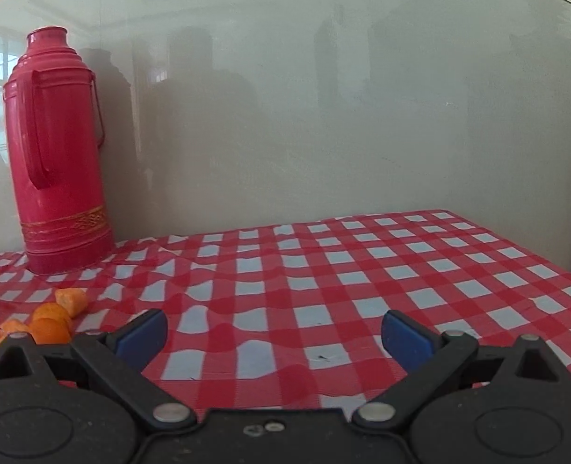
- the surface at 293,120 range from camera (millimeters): 548
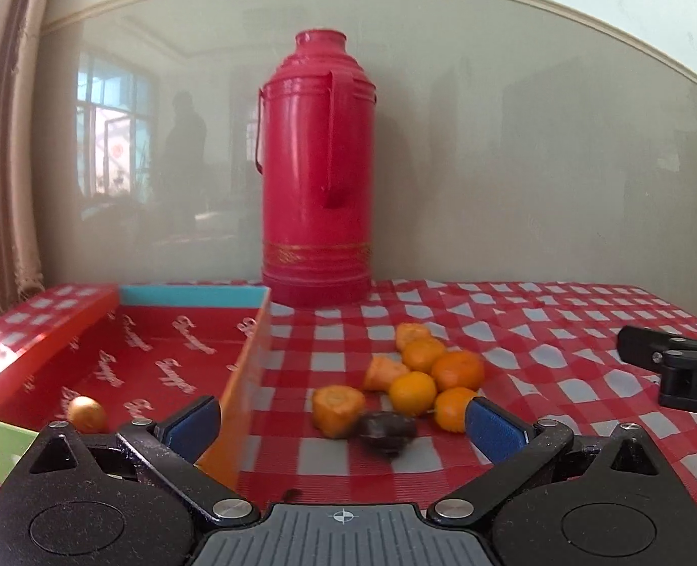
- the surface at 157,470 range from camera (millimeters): 67
